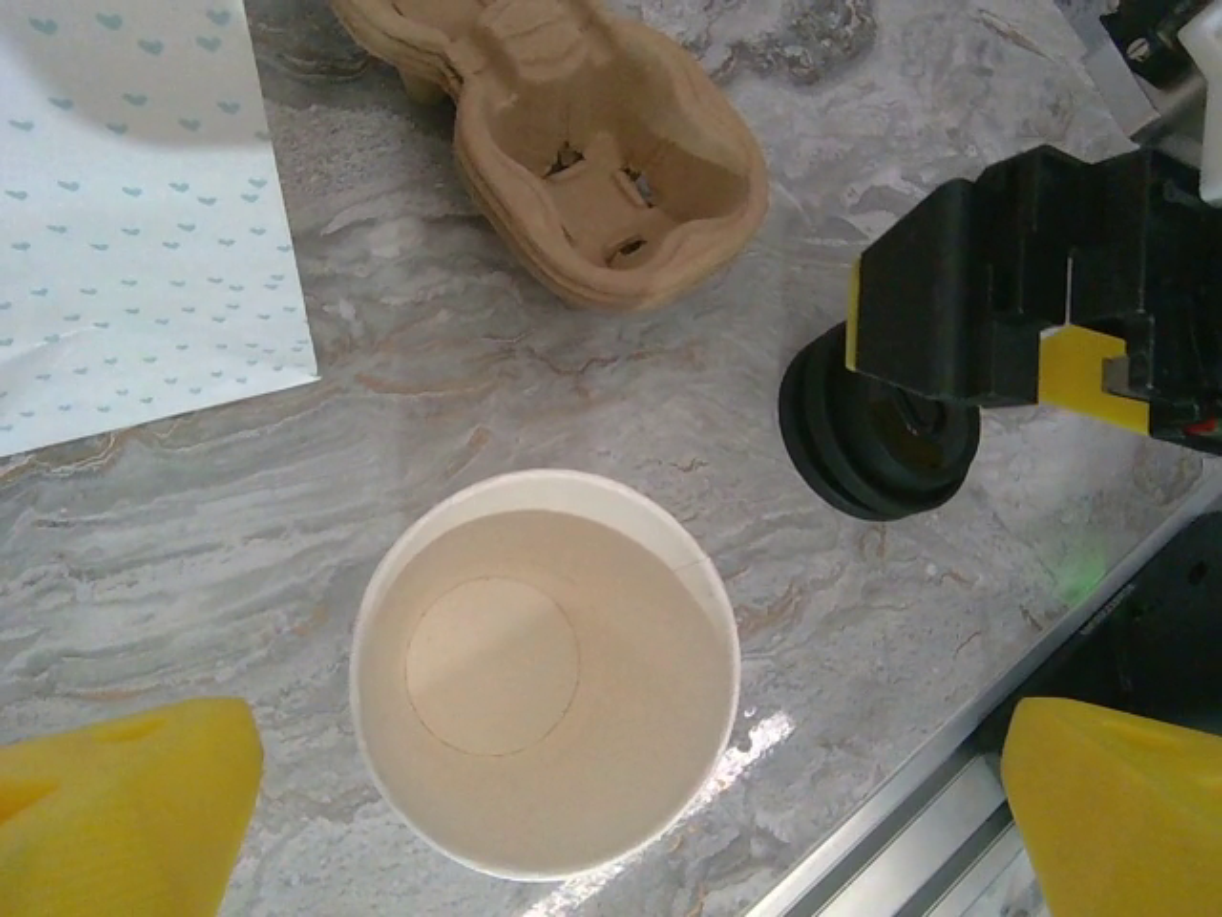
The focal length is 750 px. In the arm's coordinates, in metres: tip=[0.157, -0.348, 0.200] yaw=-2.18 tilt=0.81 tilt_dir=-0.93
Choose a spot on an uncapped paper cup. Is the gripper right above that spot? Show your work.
Uncapped paper cup: at (545, 667)
Spot straight below the gripper: (467, 718)
Gap right in the picture: about 0.026 m
Gap up in the picture: about 0.017 m
Picture right, in the arm's axes = (cos(yaw), sin(yaw)) = (cos(-2.18), sin(-2.18)) = (-0.572, -0.820)
Picture up, in the arm's axes = (-sin(yaw), cos(yaw)) = (0.820, -0.572)
Move = gap right * picture right + gap up * picture up = 0.026 * (-0.572, -0.820) + 0.017 * (0.820, -0.572) = (-0.001, -0.031) m
New position = tip + move = (0.157, -0.348) + (-0.001, -0.031) = (0.156, -0.379) m
Distance to move = sqrt((-0.001)^2 + (-0.031)^2) = 0.031 m
Lined up (within 0.02 m)? 0.031 >= 0.02, so no
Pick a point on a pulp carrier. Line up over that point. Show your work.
Pulp carrier: at (575, 151)
Spot straight below the gripper: (467, 718)
Gap right in the picture: about 0.028 m
Gap up in the picture: about 0.223 m
Picture right, in the arm's axes = (cos(yaw), sin(yaw)) = (cos(-2.18), sin(-2.18)) = (-0.572, -0.820)
Picture up, in the arm's axes = (-sin(yaw), cos(yaw)) = (0.820, -0.572)
Move = gap right * picture right + gap up * picture up = 0.028 * (-0.572, -0.820) + 0.223 * (0.820, -0.572) = (0.167, -0.151) m
New position = tip + move = (0.157, -0.348) + (0.167, -0.151) = (0.324, -0.499) m
Distance to move = sqrt(0.167^2 + (-0.151)^2) = 0.225 m
Lined up already (within 0.02 m)? 0.225 >= 0.02, so no
